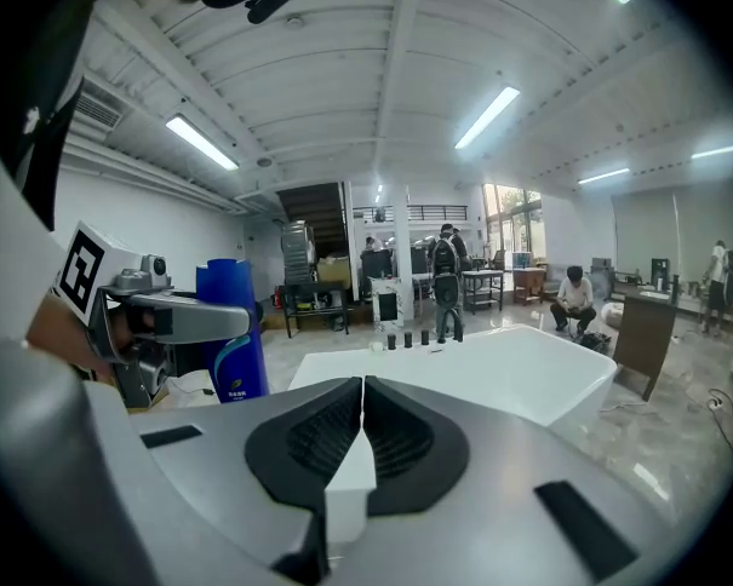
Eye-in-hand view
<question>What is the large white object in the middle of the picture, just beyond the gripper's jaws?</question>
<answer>It looks like a white bathtub.</answer>
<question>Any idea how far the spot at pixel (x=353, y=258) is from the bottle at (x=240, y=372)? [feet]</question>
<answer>Looks like 11.1 feet.</answer>
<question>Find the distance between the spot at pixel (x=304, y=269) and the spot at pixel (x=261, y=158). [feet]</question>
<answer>~6.6 feet</answer>
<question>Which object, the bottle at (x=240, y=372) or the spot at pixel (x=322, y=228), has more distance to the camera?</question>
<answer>That would be the spot at pixel (x=322, y=228).</answer>
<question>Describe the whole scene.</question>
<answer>A gripper with dark jaws is in the foreground of a large indoor room with a pale ceiling and long strip lights. Several people are in the background, some standing and one sitting low near the right side. There are also tables, a staircase and various pieces of equipment around the room.</answer>
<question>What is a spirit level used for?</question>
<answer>It is used to check whether a surface is perfectly horizontal or vertical.</answer>
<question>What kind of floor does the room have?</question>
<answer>A shiny, light grey floor with a marbled look.</answer>
